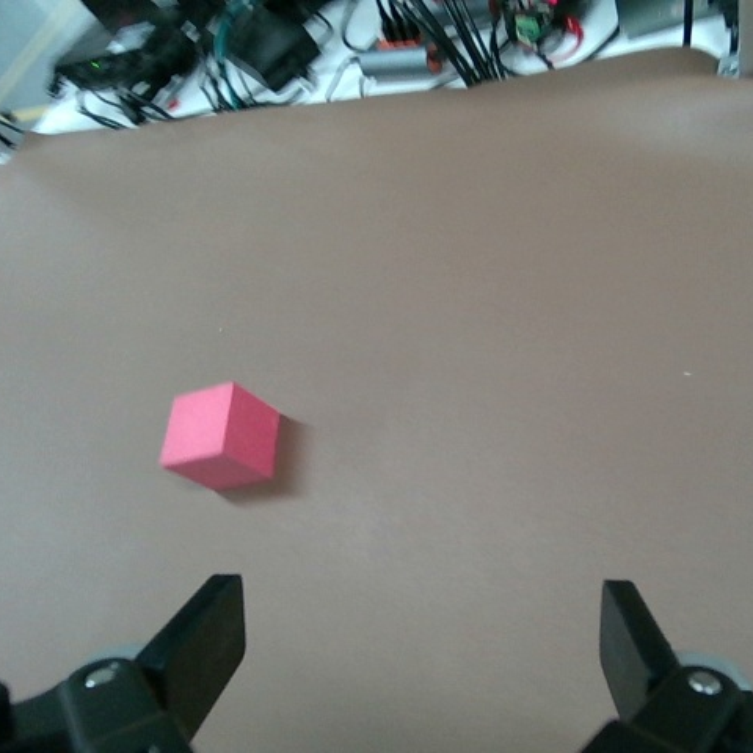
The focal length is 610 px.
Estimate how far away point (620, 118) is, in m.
0.51
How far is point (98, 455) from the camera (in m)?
0.57
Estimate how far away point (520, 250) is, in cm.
49.0
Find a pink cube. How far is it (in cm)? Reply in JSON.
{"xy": [221, 438], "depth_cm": 43.8}
